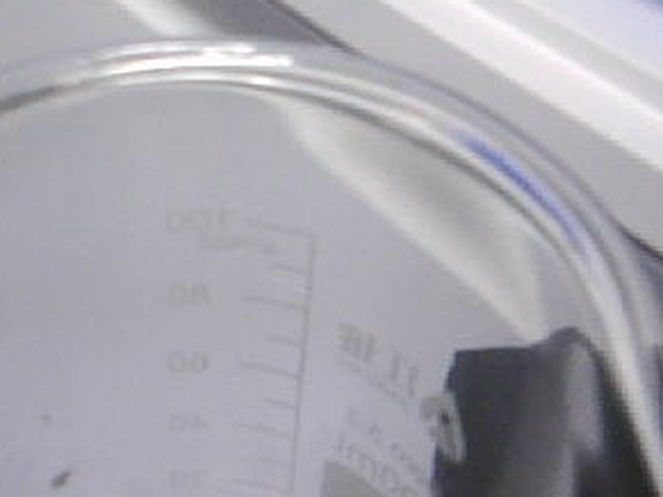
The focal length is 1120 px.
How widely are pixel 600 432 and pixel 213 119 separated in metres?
0.04

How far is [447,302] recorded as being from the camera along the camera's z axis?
4.29 inches

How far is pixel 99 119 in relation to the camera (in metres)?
0.11

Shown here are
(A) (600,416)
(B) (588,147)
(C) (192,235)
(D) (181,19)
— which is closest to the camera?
(A) (600,416)

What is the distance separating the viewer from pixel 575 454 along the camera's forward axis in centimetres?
9.6

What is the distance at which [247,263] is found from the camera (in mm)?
120

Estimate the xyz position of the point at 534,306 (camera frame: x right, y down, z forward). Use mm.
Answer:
(18, 5, 104)

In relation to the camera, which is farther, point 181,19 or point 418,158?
point 181,19

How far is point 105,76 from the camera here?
0.354 feet

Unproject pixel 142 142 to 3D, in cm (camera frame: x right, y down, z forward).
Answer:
(-1.9, -1.0, 11.1)

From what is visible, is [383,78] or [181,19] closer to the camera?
[383,78]

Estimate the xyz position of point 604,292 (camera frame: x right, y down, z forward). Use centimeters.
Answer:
(2.3, 0.4, 10.0)

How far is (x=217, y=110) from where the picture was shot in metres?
0.11

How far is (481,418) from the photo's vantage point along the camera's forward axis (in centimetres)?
10.9

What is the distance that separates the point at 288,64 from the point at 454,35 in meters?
0.27

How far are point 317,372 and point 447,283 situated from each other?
0.02 meters

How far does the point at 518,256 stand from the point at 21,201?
0.05m

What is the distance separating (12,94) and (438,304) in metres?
0.04

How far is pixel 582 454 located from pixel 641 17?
12.24 inches

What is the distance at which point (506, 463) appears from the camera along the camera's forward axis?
0.344ft

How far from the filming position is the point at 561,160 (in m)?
0.33

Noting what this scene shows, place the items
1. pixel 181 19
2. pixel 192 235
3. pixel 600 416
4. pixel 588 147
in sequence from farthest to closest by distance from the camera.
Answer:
pixel 181 19, pixel 588 147, pixel 192 235, pixel 600 416
